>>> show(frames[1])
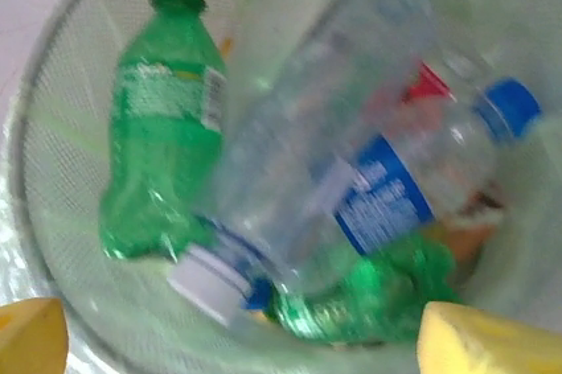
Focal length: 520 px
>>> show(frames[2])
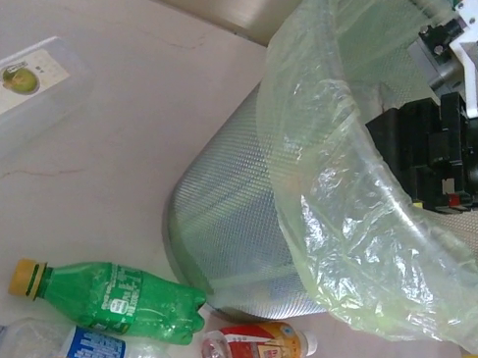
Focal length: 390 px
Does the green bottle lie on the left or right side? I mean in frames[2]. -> left
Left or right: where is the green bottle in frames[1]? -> left
